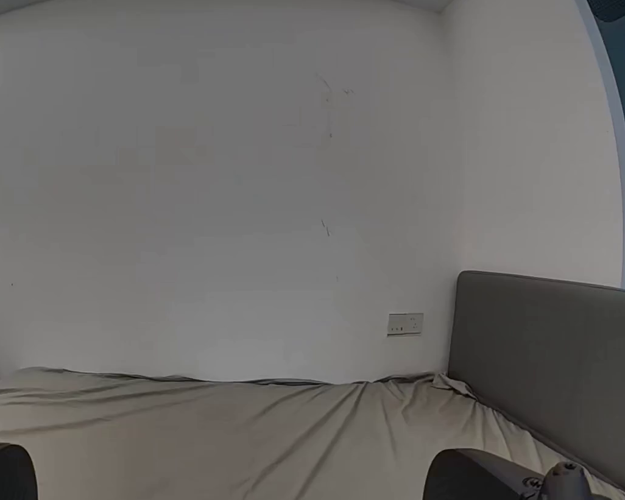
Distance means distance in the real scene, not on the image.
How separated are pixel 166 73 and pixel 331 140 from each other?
0.750 meters

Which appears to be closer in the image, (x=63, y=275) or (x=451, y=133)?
(x=63, y=275)

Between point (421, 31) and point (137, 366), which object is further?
point (421, 31)

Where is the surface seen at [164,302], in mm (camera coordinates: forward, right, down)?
(1268, -580, 205)

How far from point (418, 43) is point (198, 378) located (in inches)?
74.44

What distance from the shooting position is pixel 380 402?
1.229 meters

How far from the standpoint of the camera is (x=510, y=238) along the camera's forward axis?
1275 mm

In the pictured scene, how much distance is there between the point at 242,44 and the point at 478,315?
1.516 metres

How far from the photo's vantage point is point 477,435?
38.00 inches

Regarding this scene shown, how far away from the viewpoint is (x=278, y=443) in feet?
2.896

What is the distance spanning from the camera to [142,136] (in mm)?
1245

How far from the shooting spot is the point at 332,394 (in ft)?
4.205

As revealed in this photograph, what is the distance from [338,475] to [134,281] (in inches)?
40.55

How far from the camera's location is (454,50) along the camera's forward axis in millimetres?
1541

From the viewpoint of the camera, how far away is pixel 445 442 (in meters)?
0.925

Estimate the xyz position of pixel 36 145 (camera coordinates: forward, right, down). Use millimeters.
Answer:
(1128, -1157, -499)

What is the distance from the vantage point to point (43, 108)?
1.131 m

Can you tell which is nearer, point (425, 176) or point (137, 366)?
point (137, 366)

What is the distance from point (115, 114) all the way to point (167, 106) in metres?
0.228

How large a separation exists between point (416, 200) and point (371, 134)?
34.5cm

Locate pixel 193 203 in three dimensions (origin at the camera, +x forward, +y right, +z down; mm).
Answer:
(1295, -460, -191)

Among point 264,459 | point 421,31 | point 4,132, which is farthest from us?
point 421,31

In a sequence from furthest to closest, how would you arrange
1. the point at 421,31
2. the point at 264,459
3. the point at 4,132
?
the point at 421,31, the point at 4,132, the point at 264,459
